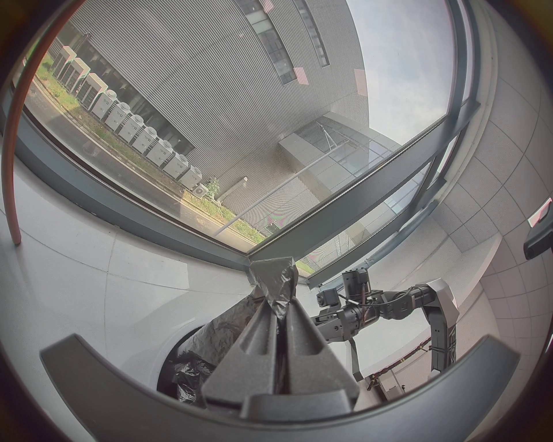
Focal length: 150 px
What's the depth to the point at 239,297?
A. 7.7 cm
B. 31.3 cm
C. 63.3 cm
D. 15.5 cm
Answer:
C
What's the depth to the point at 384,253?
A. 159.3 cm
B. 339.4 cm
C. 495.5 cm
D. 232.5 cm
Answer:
D
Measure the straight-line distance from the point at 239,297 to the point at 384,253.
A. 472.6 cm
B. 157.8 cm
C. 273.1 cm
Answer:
C
